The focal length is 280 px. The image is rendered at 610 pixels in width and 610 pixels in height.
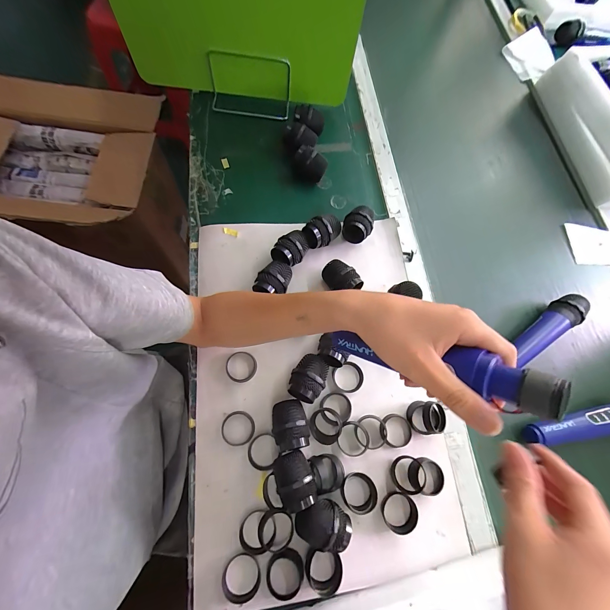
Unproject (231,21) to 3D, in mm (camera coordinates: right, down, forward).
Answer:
(-106, -410, 411)

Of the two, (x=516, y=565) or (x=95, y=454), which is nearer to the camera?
(x=516, y=565)

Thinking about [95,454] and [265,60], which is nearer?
[95,454]

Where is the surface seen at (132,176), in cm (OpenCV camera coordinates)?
(-51.0, -37.9, 84.0)

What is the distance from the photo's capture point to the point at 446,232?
54.1 cm

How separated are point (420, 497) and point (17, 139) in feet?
4.426

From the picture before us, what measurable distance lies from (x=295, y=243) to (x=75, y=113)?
3.234 ft

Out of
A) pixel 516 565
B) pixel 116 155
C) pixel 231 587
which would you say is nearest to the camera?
pixel 516 565

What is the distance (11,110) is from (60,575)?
51.52 inches

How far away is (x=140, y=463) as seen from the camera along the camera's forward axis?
42.8 centimetres

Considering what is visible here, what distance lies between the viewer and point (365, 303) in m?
0.229

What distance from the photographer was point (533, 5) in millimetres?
758

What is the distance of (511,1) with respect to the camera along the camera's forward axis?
796 millimetres

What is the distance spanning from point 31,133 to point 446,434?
129.7 cm

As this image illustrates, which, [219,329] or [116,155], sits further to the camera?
[116,155]

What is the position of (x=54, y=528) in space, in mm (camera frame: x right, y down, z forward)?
(-249, 223, 283)

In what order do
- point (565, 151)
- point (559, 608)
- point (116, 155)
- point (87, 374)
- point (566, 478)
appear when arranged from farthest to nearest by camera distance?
point (116, 155), point (565, 151), point (87, 374), point (566, 478), point (559, 608)

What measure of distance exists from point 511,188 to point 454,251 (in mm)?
205

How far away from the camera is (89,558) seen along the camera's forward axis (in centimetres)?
29.5

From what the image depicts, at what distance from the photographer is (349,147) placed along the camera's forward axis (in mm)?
564

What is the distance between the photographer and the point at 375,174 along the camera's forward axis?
0.552 m

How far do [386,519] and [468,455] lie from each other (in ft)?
0.477

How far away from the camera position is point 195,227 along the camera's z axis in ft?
1.616
